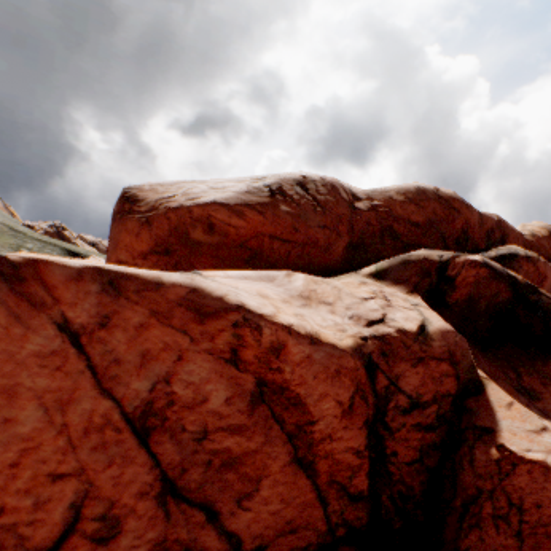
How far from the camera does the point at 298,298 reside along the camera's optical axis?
18319 millimetres

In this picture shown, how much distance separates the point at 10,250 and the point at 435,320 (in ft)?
210

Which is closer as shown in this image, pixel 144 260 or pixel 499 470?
pixel 499 470

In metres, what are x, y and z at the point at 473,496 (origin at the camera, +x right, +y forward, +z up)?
(5.87, 13.76, -6.51)

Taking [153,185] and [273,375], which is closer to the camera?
[273,375]

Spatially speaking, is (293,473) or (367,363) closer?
(293,473)

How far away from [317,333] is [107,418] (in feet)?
20.4

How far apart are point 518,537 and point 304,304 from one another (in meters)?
9.87

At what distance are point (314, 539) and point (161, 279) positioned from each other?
870 cm

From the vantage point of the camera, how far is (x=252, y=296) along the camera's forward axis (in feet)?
52.0

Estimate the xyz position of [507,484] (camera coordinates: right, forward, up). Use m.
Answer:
(6.67, 13.31, -6.00)

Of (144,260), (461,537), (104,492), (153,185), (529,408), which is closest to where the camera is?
(104,492)

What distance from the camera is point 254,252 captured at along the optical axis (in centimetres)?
2453

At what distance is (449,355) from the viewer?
54.6 feet

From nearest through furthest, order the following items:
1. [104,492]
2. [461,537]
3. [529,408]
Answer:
[104,492] → [461,537] → [529,408]

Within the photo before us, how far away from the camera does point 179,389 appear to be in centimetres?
1343

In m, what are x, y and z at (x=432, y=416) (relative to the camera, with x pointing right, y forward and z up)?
(5.11, 15.61, -4.58)

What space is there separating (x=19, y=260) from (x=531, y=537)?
14.9 metres

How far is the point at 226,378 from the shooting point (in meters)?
14.1

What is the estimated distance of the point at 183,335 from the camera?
14.0m

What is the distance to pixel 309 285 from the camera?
19.3 m

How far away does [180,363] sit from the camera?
13677 millimetres

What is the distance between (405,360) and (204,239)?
38.5 feet
